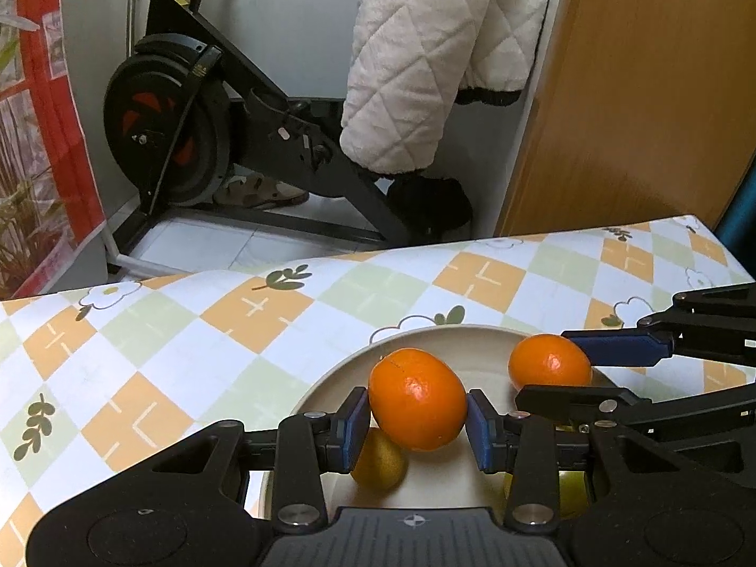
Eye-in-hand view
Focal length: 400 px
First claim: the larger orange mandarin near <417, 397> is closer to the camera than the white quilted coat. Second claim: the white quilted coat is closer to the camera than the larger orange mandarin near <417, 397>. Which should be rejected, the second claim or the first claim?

The second claim

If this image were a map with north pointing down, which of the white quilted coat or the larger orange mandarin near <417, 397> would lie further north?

The larger orange mandarin

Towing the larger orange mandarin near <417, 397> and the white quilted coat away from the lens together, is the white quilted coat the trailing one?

No

